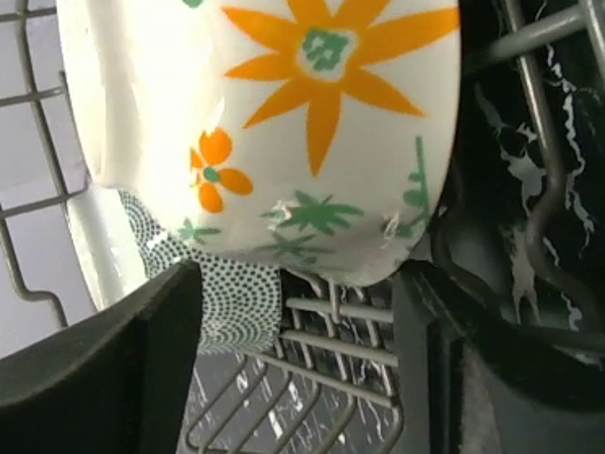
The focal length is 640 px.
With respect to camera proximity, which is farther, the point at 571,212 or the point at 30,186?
the point at 30,186

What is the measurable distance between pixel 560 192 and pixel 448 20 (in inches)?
1.60

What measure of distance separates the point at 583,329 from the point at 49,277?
0.683m

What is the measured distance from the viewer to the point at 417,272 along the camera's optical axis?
0.445ft

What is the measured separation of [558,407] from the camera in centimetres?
6.0

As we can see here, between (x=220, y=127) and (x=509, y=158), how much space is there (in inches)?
2.37

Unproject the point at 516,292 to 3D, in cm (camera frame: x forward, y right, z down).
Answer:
(14.1, 4.8, 1.4)

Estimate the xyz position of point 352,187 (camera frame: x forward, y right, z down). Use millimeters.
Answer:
(118, 9, -7)

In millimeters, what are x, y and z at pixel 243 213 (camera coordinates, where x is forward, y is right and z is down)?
(121, -11, -3)

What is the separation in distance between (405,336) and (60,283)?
0.657 metres

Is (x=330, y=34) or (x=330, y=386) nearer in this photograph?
(x=330, y=34)

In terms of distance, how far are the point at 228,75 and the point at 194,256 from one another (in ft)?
0.411

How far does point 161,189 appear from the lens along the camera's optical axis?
0.421ft

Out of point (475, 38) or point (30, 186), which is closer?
point (475, 38)

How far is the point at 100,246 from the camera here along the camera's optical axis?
0.236 metres

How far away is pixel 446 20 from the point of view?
10.3 centimetres

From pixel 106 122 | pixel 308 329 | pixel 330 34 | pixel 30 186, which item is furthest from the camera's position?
pixel 30 186

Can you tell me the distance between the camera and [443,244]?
0.156m

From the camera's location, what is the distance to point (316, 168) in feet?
0.377

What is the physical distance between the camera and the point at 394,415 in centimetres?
20.5

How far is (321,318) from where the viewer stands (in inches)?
9.18

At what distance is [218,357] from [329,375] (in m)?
0.166

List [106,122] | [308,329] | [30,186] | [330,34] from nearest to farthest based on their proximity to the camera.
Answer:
[330,34], [106,122], [308,329], [30,186]
